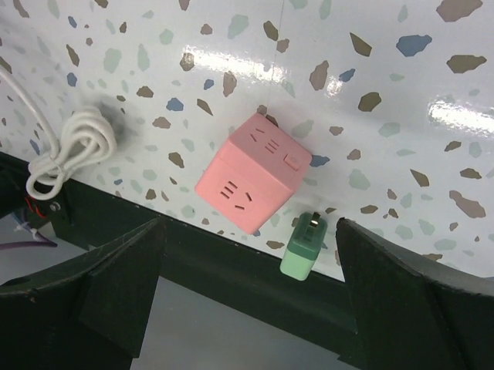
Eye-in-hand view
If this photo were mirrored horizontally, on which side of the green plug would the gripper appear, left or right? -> right
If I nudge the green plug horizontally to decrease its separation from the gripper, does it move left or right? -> left
